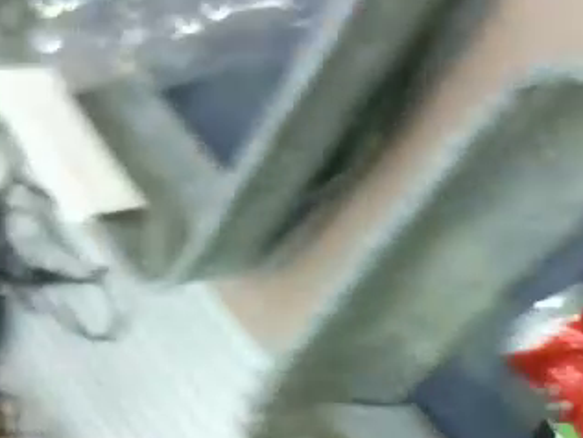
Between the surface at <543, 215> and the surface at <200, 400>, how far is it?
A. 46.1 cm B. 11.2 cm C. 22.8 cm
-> A
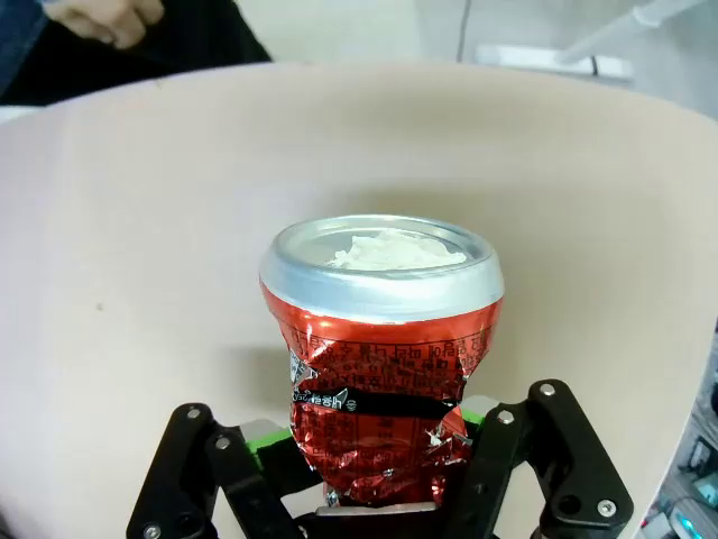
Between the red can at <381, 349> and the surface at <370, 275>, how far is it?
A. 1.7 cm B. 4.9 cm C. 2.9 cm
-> A
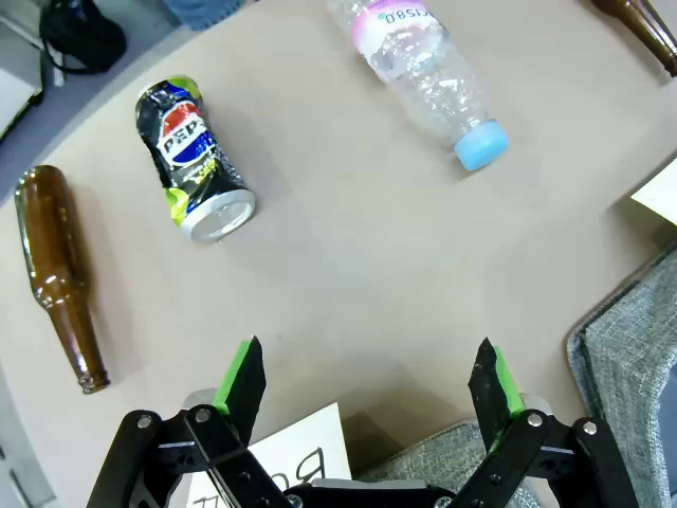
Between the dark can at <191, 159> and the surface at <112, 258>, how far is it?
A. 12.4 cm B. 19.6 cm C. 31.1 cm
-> A
